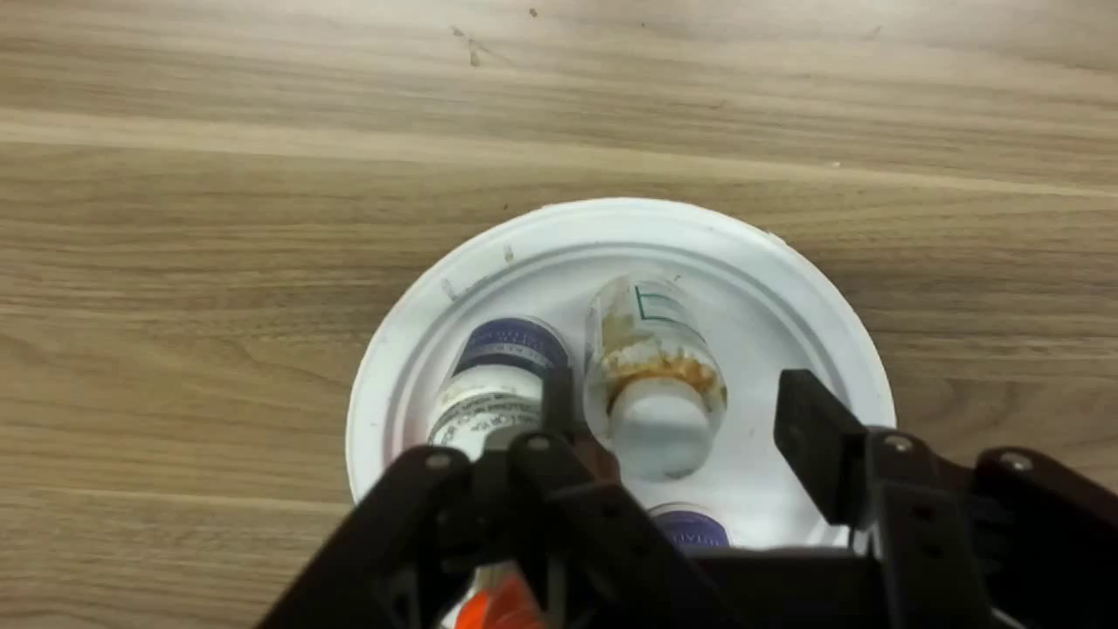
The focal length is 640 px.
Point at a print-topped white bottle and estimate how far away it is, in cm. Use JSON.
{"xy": [653, 385], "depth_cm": 17.1}
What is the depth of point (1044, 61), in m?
0.222
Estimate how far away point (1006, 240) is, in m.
0.242
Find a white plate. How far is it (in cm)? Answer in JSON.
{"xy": [529, 269], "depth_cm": 23.9}
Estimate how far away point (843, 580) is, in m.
0.091
